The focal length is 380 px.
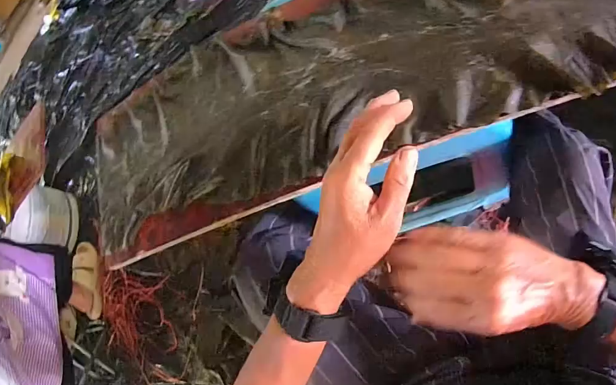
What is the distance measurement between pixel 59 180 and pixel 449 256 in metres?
1.448

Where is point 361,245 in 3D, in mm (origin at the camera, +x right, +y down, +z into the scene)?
(38, 38, 268)

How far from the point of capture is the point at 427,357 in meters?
0.371

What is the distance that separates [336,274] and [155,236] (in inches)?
11.40

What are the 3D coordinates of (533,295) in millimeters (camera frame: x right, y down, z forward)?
(154, 73, 221)

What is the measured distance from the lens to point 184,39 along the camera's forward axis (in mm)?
1133

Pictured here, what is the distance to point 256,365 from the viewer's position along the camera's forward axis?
294 millimetres

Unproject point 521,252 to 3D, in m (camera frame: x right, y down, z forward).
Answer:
(0.150, 0.043, 0.235)

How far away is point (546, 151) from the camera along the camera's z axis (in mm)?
352

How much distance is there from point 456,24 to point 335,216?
0.253 meters

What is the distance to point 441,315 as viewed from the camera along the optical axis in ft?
0.789

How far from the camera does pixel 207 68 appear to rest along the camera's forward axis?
0.476 metres

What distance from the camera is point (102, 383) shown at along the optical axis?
103.4 centimetres

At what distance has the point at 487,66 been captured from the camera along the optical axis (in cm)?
33.5

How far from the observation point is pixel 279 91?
0.423 metres
